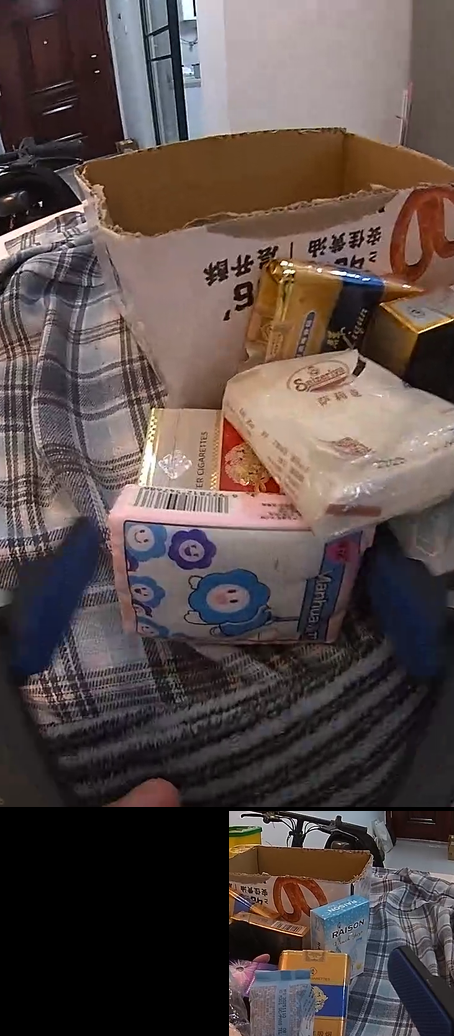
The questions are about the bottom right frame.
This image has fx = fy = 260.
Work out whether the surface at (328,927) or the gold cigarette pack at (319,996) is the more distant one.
Ranking the surface at (328,927) and the gold cigarette pack at (319,996) by depth, the farther comes out as the surface at (328,927).
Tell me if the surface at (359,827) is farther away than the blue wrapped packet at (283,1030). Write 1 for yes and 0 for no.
1
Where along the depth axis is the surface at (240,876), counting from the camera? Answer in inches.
The distance between the lens and the surface at (240,876) is 12.1 inches.
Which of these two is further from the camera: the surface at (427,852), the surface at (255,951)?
Of the surface at (427,852) and the surface at (255,951), the more remote from the camera is the surface at (427,852).
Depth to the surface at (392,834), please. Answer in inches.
In this image, the depth of the surface at (392,834) is roughly 150.7 inches.
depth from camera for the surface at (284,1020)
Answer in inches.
In camera coordinates, the surface at (284,1020) has a depth of 6.1 inches.
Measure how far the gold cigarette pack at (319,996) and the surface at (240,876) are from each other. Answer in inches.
The gold cigarette pack at (319,996) and the surface at (240,876) sit about 7.7 inches from each other.
